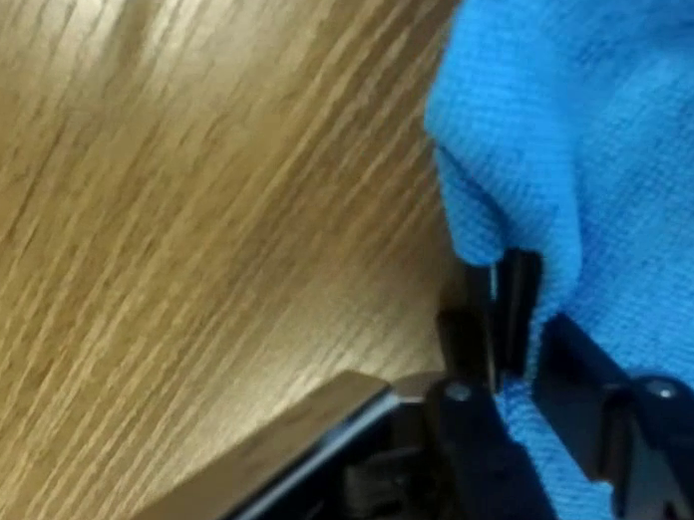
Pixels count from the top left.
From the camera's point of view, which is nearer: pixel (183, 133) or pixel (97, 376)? pixel (183, 133)
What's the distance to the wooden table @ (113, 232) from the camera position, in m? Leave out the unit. 0.175
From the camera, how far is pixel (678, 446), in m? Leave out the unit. 0.098
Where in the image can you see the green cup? green cup not visible
